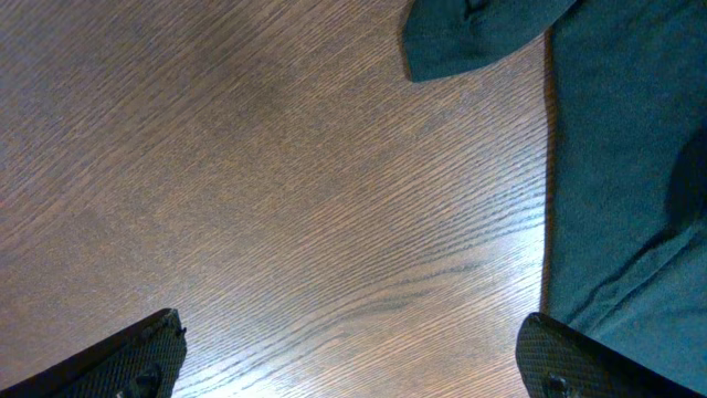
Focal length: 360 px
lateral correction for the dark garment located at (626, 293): right
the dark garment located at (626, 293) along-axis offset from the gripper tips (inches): 4.0
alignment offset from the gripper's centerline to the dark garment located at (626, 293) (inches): right 6.6 and down 2.8
